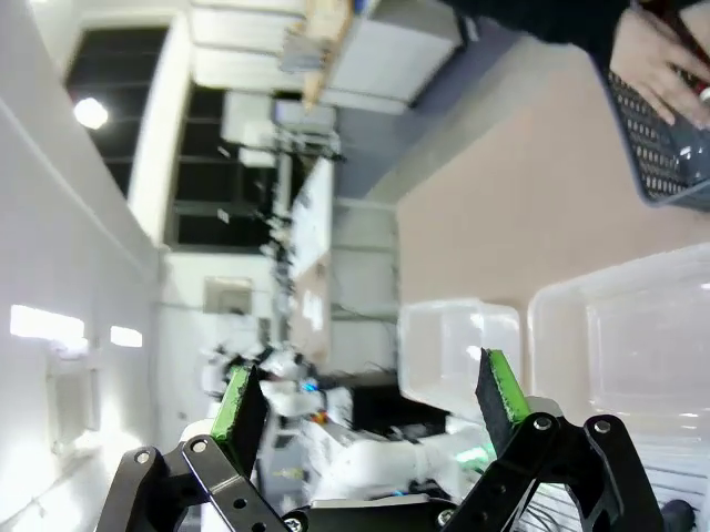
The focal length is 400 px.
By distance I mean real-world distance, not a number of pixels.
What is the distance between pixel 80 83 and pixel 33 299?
3.962 m

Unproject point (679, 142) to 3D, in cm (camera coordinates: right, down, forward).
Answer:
(39.7, -16.2, 36.1)

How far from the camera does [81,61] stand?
161.04 inches

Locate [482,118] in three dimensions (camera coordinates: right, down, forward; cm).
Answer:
(72.5, -89.4, 211.8)

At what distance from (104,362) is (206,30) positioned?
4167 mm

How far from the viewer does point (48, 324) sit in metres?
2.018

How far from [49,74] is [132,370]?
3260 mm

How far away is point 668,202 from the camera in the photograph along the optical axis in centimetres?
29.9

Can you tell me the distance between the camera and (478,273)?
81.3 centimetres

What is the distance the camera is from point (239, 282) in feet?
18.767

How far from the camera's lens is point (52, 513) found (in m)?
1.573

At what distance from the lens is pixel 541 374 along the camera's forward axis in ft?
1.665

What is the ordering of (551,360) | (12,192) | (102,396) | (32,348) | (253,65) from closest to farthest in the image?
(551,360), (12,192), (32,348), (102,396), (253,65)

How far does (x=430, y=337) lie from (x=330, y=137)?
3958mm

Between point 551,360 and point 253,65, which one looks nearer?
point 551,360

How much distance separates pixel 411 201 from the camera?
113.3 centimetres

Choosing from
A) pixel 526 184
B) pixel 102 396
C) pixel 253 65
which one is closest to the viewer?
pixel 526 184

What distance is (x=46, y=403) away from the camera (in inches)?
73.00

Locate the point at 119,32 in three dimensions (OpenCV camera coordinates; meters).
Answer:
(-3.331, -3.417, 4.283)

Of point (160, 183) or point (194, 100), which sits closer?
point (160, 183)

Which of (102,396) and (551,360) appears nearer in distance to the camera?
(551,360)

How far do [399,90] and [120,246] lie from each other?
3025 millimetres

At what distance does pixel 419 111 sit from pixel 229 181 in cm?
353.2
